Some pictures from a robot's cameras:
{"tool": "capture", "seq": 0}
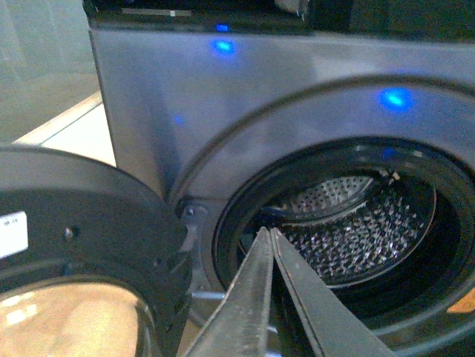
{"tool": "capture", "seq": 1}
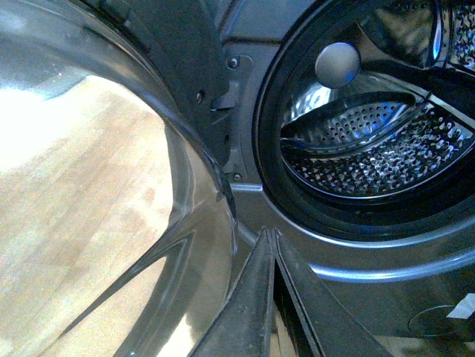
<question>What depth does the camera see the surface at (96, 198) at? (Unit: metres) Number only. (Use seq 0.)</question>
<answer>0.248</answer>
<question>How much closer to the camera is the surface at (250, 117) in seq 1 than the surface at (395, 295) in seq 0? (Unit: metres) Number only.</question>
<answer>0.194</answer>
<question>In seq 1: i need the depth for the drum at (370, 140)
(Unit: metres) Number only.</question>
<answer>0.822</answer>
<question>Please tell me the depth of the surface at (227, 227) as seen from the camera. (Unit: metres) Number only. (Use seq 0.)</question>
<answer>0.375</answer>
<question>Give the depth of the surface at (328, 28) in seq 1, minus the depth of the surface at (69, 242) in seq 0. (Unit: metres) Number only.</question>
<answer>0.051</answer>
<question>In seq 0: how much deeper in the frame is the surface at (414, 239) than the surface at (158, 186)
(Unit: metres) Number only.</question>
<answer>0.193</answer>
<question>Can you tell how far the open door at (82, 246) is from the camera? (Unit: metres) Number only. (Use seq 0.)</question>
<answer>0.245</answer>
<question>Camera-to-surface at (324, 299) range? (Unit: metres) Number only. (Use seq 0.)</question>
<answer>0.068</answer>
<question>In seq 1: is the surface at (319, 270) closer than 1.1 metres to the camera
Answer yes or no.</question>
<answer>yes</answer>
